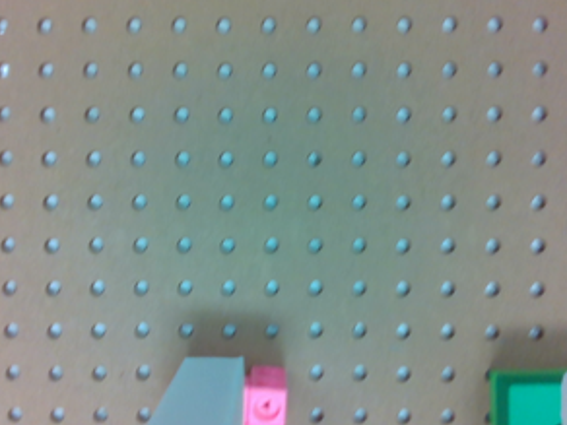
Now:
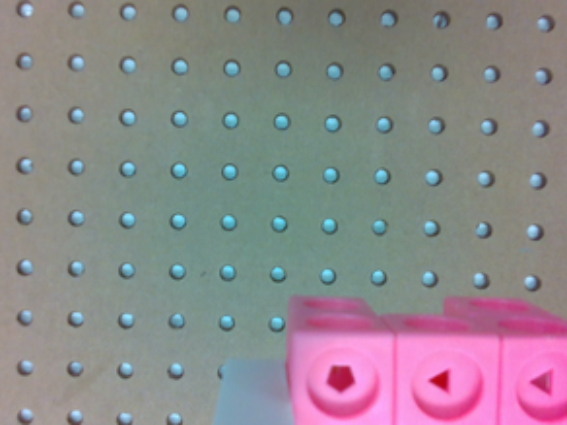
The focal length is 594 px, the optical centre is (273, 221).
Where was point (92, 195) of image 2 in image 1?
[23, 312]
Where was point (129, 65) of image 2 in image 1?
[51, 201]
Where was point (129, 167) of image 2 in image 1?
[54, 287]
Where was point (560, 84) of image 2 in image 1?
[418, 208]
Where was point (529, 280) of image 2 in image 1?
[401, 372]
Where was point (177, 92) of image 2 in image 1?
[93, 223]
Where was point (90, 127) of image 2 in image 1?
[19, 255]
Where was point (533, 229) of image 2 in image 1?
[400, 331]
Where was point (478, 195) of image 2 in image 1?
[353, 303]
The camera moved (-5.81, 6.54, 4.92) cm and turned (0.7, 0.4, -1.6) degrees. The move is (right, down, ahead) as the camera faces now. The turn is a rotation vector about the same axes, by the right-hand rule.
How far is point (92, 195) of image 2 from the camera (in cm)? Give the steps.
Same point in image 1: (23, 312)
Lens distortion: small
Corrected for the turn = (23, 312) rotated by (-0.7, -0.4, 1.6) degrees = (15, 313)
Parallax in y = 313 - 195 = 118 px
Pixels from centre = 313 - 221 = 92 px
Depth = (focal length * move down - pixels from centre * move ahead) / parallax = (594 * 6.54 - 92 * 4.92) / 118 = (3884.76 - 452.64) / 118 = 3432.12 / 118 = 29.1 cm
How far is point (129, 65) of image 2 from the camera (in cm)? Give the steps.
Same point in image 1: (51, 201)
Lens distortion: small
Corrected for the turn = (51, 201) rotated by (-0.7, -0.4, 1.6) degrees = (47, 202)
Parallax in y = 202 - 65 = 137 px
Pixels from centre = 202 - 221 = -19 px
Depth = (focal length * move down - pixels from centre * move ahead) / parallax = (594 * 6.54 - (-19) * 4.92) / 137 = (3884.76 - (-93.48)) / 137 = 3978.24 / 137 = 29.0 cm
